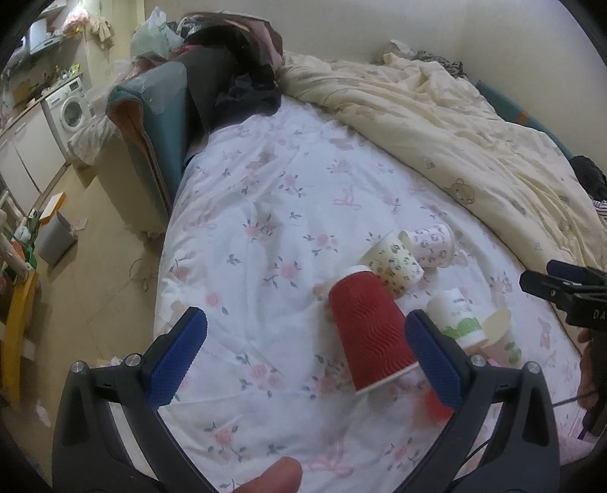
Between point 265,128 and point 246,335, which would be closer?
point 246,335

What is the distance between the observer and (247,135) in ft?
1.54

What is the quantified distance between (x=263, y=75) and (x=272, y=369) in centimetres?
98.2

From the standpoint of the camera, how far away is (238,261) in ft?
0.97

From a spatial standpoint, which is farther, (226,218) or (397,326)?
(226,218)

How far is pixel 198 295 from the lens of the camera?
252 millimetres

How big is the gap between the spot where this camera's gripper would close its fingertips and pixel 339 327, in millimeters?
121

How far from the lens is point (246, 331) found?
9.73 inches

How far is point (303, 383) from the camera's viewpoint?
0.22 m

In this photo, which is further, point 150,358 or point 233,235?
point 233,235

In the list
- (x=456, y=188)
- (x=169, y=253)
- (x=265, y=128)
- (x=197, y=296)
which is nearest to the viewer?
(x=197, y=296)

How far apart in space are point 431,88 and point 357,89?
0.51 meters

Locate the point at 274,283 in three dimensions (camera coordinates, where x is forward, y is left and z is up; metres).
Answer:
(0.289, 0.038, -0.050)

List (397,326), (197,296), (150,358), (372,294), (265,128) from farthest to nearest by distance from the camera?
1. (265,128)
2. (197,296)
3. (372,294)
4. (397,326)
5. (150,358)

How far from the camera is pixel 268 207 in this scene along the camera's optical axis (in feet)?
1.18

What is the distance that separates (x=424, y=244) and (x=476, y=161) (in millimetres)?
305

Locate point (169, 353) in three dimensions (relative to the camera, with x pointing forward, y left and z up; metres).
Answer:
(0.071, 0.052, -0.042)

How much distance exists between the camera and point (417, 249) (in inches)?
11.48

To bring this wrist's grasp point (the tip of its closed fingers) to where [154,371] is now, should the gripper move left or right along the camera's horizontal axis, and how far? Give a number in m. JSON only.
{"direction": "left", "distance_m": 0.052}

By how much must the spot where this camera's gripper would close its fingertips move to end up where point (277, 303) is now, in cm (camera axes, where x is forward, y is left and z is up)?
(14.4, 3.3, -3.7)

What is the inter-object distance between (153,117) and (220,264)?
0.814 feet

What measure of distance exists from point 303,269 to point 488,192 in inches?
15.69

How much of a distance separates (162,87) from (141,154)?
0.380 feet

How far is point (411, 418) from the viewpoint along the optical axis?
196mm

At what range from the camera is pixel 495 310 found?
11.10 inches

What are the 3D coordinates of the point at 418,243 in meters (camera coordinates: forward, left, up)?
(0.293, -0.154, 0.000)

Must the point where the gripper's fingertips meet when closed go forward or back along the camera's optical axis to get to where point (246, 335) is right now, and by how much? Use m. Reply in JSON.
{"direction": "forward", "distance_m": 0.114}
